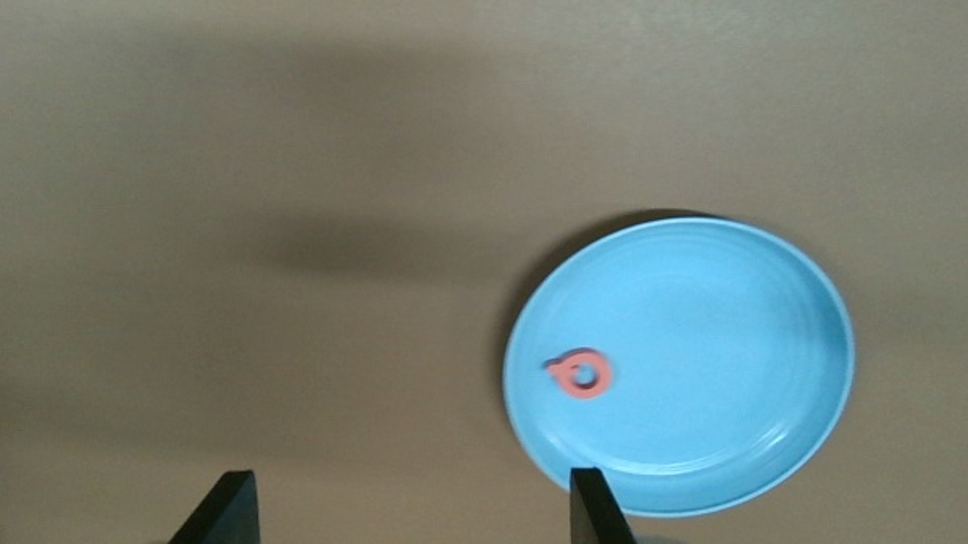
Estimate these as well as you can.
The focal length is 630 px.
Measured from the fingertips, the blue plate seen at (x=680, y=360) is 0.262 m away.
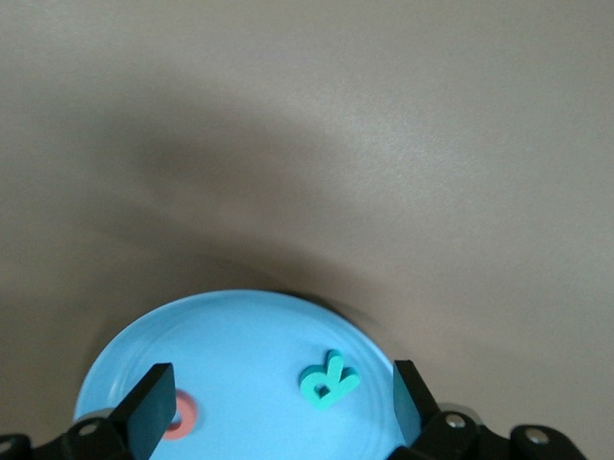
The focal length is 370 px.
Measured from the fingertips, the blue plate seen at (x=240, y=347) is 0.069 m away.
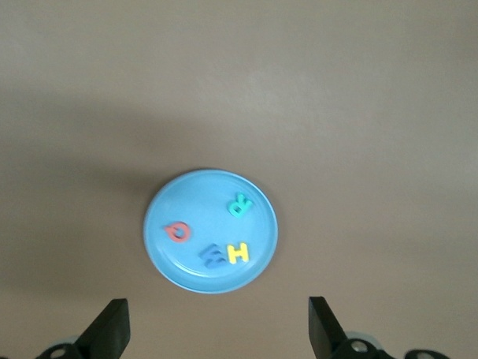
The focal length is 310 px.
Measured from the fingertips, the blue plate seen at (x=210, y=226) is 0.312 m away.
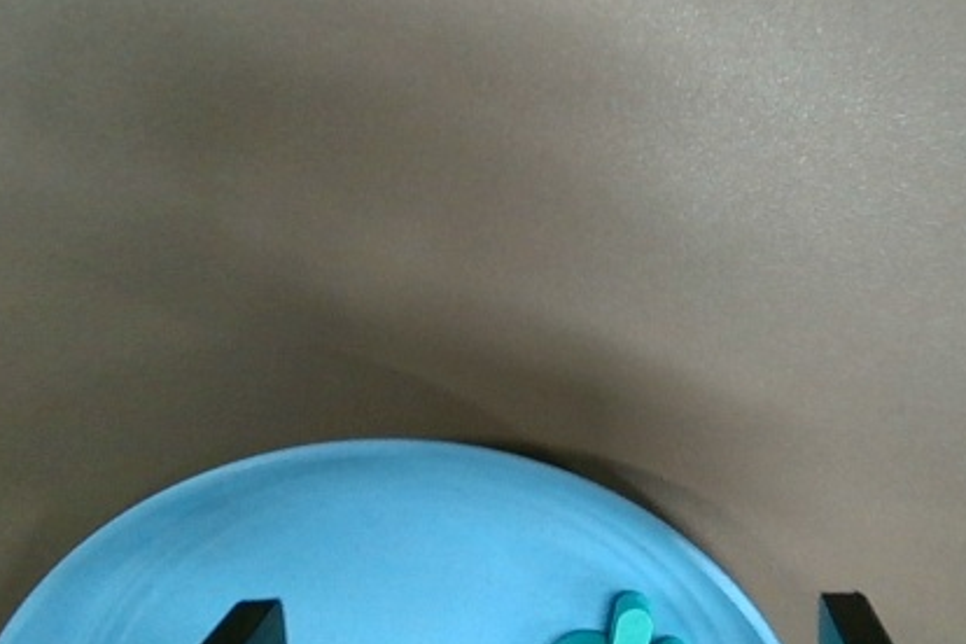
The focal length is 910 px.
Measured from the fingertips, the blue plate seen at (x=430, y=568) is 0.061 m away.
